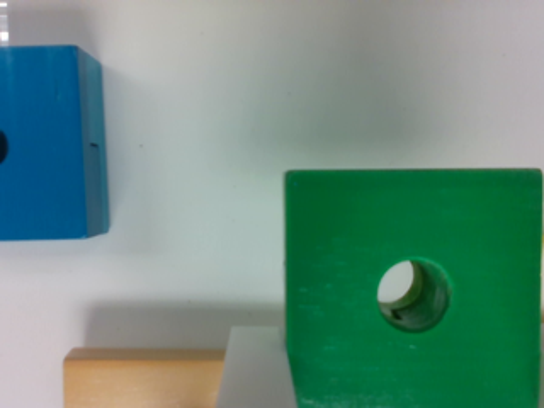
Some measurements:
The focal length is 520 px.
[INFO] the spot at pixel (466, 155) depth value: 21.2 centimetres
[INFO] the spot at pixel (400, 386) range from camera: 10.8 centimetres
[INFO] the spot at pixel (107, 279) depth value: 21.5 centimetres
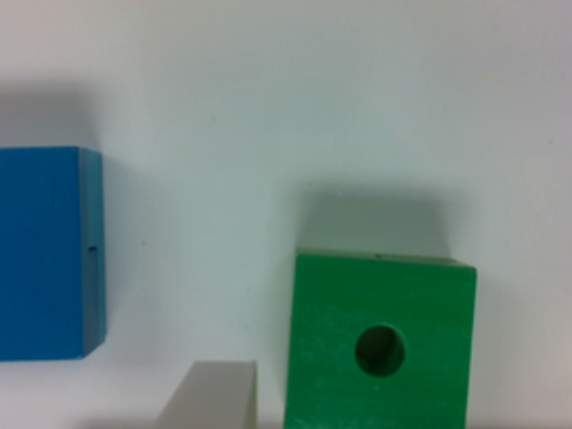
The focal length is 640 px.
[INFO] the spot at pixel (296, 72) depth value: 22.8 centimetres
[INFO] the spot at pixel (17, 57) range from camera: 22.7 centimetres
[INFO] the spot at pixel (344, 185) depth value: 23.1 centimetres
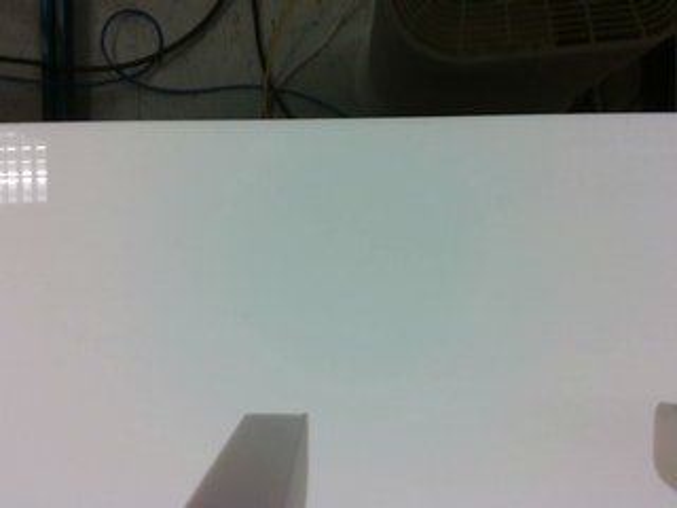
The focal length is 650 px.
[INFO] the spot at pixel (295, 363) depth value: 34.8 centimetres
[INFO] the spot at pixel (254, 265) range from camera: 34.8 centimetres
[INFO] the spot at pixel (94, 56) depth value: 129.7 centimetres
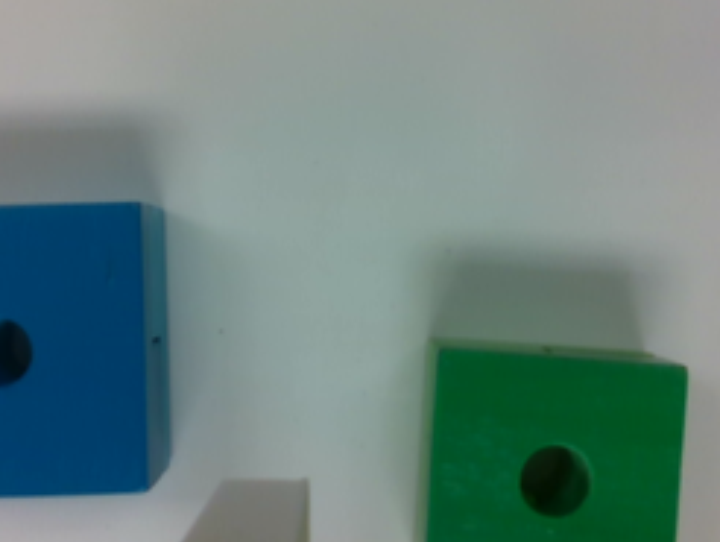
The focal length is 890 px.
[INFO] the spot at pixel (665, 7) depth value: 23.3 centimetres
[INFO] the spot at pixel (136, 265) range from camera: 20.7 centimetres
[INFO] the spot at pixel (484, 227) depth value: 23.5 centimetres
